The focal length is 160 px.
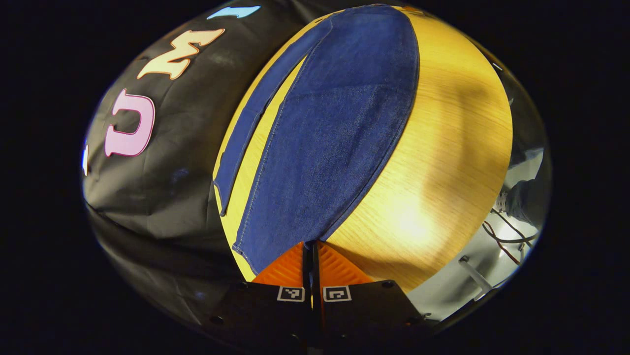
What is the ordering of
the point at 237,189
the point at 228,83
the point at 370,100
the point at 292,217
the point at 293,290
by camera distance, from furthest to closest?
1. the point at 228,83
2. the point at 237,189
3. the point at 292,217
4. the point at 370,100
5. the point at 293,290

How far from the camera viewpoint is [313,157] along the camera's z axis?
16.1cm

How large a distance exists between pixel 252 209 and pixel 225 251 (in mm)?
670

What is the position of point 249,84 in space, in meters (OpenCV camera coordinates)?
(-0.294, -0.495, 0.542)

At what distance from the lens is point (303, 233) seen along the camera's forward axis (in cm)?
15.1

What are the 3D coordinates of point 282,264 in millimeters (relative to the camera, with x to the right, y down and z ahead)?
(-23, 68, 97)

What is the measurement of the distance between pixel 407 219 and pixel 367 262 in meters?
0.048

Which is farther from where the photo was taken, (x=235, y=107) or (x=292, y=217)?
(x=235, y=107)

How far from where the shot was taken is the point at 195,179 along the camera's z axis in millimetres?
592

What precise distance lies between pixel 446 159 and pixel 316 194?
0.117m

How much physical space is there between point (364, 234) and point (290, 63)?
41.8 centimetres

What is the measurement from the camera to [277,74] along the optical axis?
31.2cm

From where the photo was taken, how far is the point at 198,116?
18.31 inches

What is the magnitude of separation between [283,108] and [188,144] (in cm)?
55.8

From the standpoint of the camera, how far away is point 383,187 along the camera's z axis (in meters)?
0.108

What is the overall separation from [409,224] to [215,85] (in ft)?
2.485

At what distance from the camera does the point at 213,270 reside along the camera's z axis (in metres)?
0.464

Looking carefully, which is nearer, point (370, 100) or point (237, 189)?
point (370, 100)

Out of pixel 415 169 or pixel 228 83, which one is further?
pixel 228 83

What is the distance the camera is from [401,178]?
99mm

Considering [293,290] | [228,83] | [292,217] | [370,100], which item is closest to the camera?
[293,290]

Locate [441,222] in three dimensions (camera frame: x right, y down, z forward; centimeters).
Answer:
(8.1, 2.9, 7.3)

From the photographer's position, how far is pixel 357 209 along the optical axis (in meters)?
0.120
